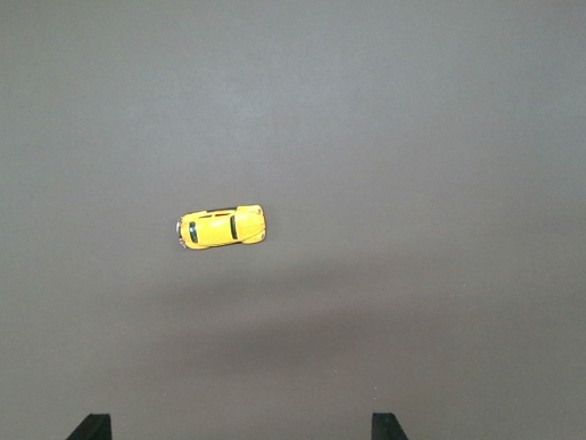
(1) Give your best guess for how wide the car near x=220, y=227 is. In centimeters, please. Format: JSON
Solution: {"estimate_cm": 4.3}
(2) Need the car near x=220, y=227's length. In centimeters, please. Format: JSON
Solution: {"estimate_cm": 10.8}
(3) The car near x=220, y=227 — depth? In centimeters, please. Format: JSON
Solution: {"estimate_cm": 53.6}
